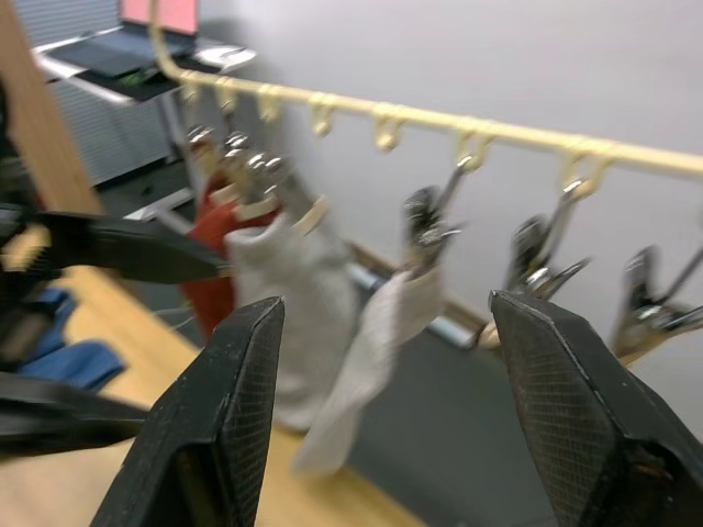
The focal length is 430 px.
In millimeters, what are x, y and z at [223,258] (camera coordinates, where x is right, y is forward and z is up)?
(-53, 180, 1)

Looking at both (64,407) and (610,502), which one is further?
(64,407)

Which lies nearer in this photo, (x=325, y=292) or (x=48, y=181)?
(x=325, y=292)

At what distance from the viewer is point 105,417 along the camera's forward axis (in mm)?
125

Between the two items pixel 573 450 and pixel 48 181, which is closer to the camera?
pixel 573 450

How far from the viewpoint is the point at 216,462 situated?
0.197ft

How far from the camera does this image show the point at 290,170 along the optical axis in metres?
0.241

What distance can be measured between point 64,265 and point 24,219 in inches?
1.11

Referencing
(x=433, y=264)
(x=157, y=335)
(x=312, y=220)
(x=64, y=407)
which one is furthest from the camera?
(x=157, y=335)

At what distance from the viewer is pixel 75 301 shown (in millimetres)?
439

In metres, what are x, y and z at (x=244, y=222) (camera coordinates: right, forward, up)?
(-0.065, 0.267, 0.024)

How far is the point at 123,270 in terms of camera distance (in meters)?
0.180

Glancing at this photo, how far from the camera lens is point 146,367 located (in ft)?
1.250

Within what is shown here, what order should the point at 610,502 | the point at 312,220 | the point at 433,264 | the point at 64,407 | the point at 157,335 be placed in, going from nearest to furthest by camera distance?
the point at 610,502
the point at 64,407
the point at 433,264
the point at 312,220
the point at 157,335

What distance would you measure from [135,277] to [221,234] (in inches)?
3.69

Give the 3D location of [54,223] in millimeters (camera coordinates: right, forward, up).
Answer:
(-118, 170, 15)

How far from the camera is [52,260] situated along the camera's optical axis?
0.177 m

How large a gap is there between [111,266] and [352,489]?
0.230 metres

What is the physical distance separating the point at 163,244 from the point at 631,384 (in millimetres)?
163

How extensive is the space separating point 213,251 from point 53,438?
0.084 meters

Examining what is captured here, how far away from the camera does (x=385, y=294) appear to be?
0.200 meters

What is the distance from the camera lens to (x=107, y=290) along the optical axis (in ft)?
1.501
